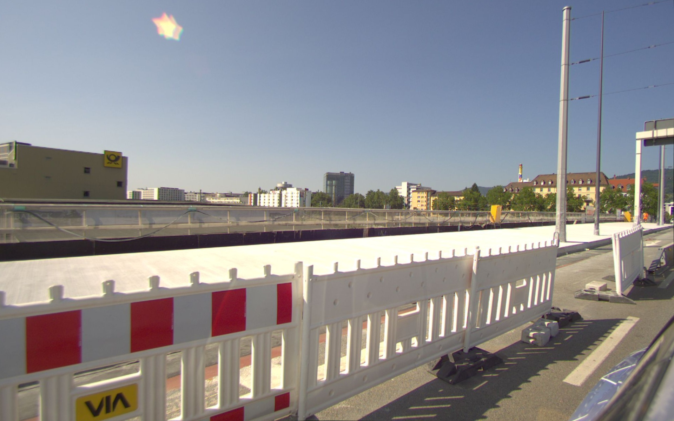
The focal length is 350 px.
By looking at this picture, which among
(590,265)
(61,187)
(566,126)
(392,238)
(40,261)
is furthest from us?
(61,187)

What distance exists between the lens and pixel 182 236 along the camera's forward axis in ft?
31.9

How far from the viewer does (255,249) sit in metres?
9.35

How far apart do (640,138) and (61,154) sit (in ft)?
304

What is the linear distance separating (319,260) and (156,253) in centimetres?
389

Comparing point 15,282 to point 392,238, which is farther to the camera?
point 392,238

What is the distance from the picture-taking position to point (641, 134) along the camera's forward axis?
93.4 feet

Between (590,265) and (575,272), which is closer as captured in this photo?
(575,272)

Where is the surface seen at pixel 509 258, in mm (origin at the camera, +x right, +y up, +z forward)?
(4857, -1370, 9561)

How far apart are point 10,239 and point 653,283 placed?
13.4 m

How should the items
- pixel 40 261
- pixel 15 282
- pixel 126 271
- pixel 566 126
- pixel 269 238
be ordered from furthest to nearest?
pixel 566 126 → pixel 269 238 → pixel 40 261 → pixel 126 271 → pixel 15 282

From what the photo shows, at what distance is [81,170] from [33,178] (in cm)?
827

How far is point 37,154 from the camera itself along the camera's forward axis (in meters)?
69.6

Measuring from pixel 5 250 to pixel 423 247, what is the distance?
10.4m

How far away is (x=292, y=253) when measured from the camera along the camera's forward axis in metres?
9.00

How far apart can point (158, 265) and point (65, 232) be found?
298cm

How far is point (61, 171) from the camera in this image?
238ft

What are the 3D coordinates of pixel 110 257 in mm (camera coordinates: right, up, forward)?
(-4880, -1084, 7655)

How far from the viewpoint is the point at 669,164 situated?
1686 inches

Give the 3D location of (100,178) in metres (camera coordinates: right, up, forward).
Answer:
(-51.62, 6.13, 77.50)

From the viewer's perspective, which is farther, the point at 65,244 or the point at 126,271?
the point at 65,244

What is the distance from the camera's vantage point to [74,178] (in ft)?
243

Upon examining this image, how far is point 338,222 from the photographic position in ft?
44.6
